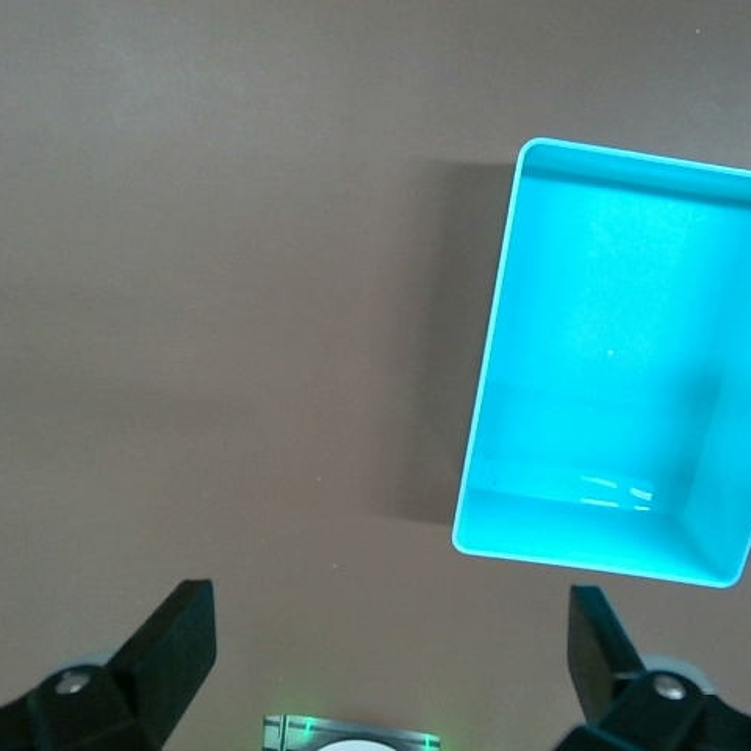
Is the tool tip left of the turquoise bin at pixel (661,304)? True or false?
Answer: True
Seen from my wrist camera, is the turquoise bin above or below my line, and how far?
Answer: Up by 8.1 cm
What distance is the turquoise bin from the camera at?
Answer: 53.5 cm
